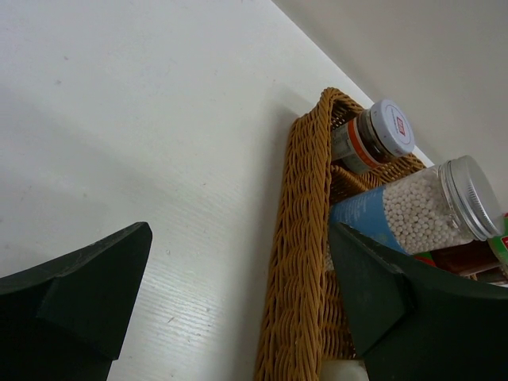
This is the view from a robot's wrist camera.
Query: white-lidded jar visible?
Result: Yep.
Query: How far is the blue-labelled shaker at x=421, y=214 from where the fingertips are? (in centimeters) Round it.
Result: Something like 14 cm.
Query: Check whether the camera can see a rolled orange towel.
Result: Nope.
